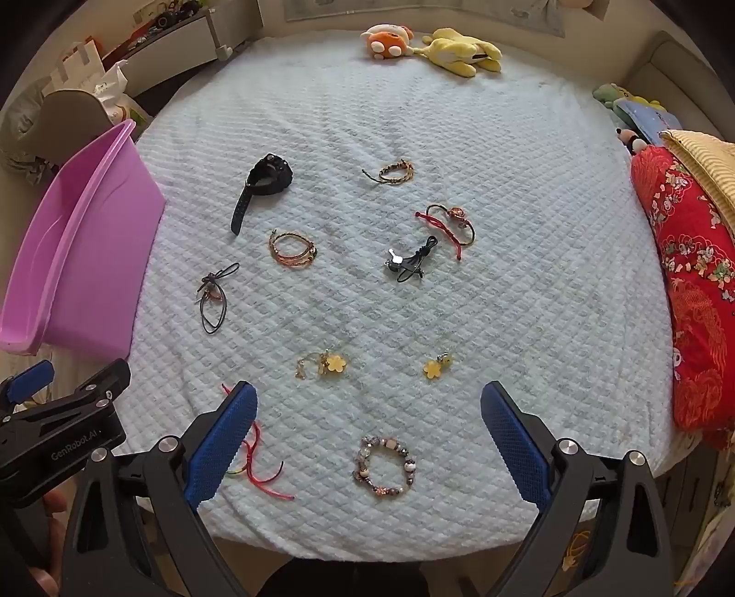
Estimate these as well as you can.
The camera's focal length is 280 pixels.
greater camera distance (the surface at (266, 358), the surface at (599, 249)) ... the surface at (599, 249)
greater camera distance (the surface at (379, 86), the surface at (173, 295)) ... the surface at (379, 86)
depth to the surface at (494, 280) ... 33.2 cm
